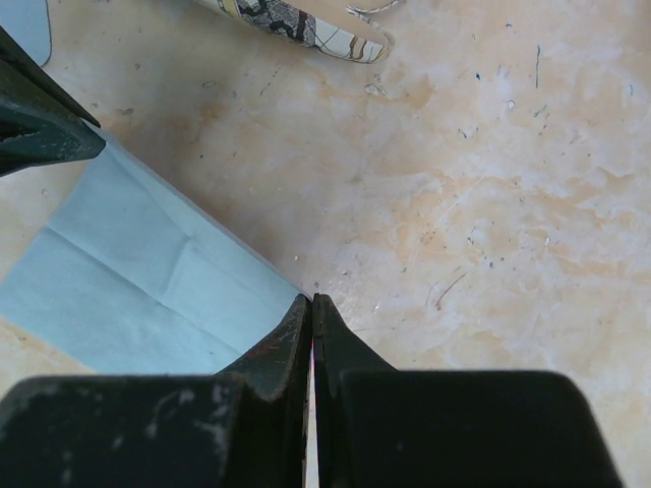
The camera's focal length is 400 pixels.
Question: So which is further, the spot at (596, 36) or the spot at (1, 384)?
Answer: spot at (596, 36)

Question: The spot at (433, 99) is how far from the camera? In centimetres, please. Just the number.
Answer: 22.2

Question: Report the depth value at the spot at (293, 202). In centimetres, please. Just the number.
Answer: 21.3

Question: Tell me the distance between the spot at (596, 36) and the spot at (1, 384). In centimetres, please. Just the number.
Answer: 37.9

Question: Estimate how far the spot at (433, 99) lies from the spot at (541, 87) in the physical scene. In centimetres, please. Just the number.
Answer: 6.9

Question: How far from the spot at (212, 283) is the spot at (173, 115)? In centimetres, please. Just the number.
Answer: 8.7

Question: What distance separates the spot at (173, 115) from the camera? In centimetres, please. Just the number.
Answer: 19.9

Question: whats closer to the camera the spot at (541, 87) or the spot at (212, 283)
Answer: spot at (212, 283)

